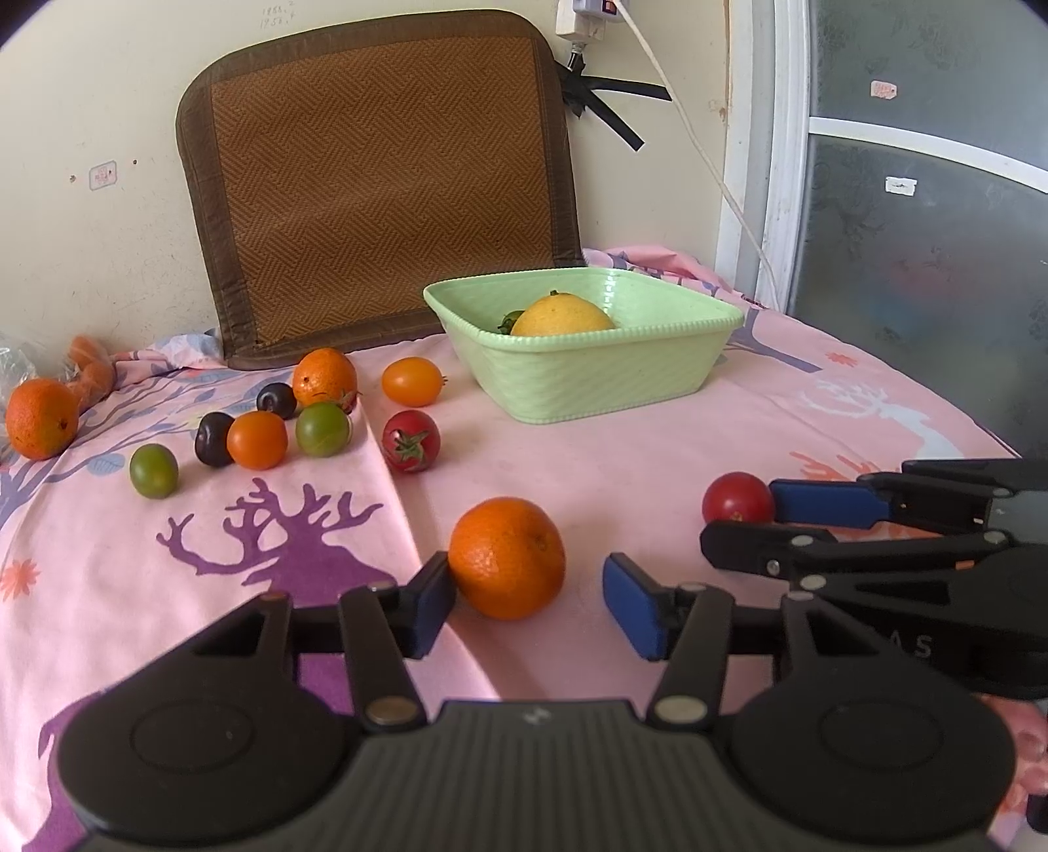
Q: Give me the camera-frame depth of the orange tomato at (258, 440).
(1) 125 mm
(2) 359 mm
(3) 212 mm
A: (3) 212 mm
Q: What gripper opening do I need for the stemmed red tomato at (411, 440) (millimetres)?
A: 27 mm
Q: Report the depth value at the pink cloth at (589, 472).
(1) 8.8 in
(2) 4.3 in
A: (1) 8.8 in
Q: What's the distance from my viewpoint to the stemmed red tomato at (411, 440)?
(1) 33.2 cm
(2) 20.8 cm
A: (2) 20.8 cm
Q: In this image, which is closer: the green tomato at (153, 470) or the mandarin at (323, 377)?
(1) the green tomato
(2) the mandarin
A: (1) the green tomato
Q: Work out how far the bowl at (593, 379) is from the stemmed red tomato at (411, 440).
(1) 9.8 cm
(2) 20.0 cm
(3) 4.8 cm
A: (1) 9.8 cm
